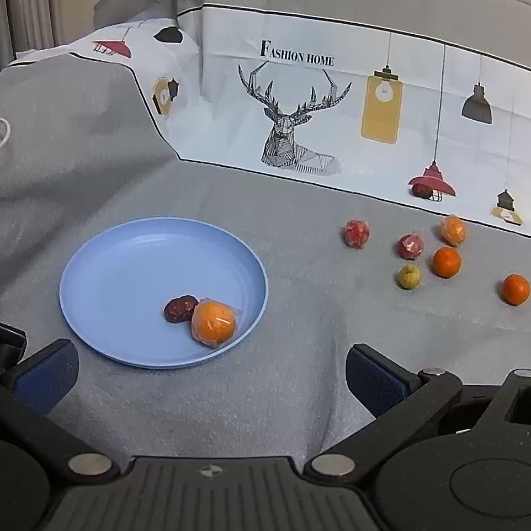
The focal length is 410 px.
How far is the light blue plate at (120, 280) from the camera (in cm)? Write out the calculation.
True span ≈ 19.9 cm
Opposite edges: (59, 293), (267, 293)
Apparent span = 267 - 59 = 208 px
Depth = focal length * true span / apparent span = 410 * 19.9 / 208 = 39.2 cm
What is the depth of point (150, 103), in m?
0.578
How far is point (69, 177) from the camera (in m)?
0.422
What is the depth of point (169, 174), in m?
0.591
